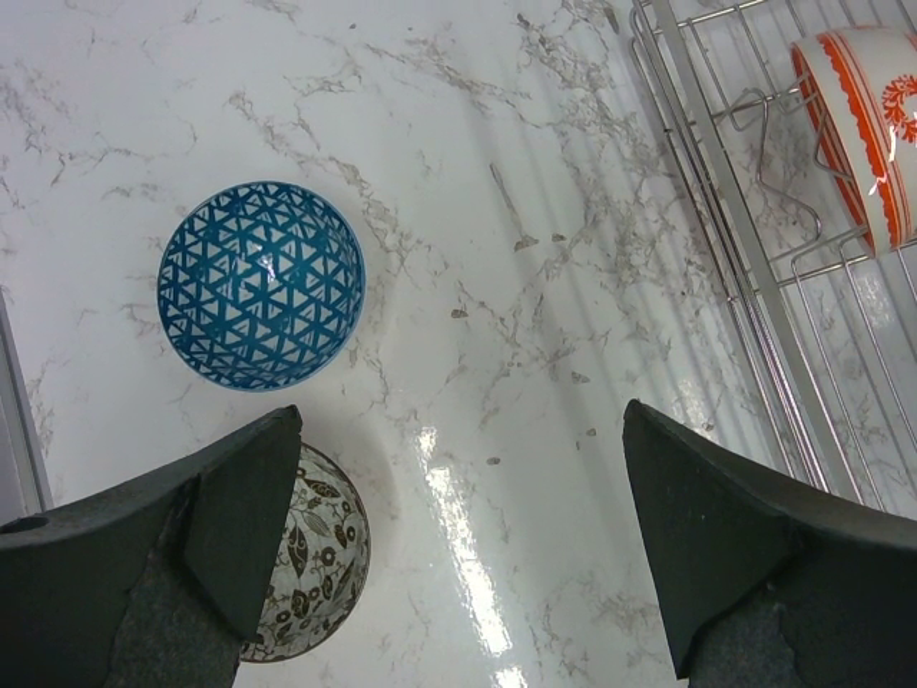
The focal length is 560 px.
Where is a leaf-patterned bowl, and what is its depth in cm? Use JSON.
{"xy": [313, 566], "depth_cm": 33.5}
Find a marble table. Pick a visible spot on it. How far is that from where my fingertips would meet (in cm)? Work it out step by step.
Where the fingertips would meet: pixel (460, 416), depth ≈ 14.9 cm
Marble table: pixel (573, 215), depth ≈ 35.9 cm
Forward = object depth - fingertip depth = 35.9 - 14.9 = 21.0 cm
Right of the fingertips ≈ 7.0 cm
Down from the fingertips ≈ -10.2 cm
Straight-line distance = √(forward² + right² + down²) = √(21.0² + 7.0² + (-10.2)²) = 24.4 cm
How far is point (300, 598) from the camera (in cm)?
32.5
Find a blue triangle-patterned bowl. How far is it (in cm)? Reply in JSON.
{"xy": [261, 284], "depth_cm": 35.4}
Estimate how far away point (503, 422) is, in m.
0.349
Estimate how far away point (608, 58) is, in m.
0.368
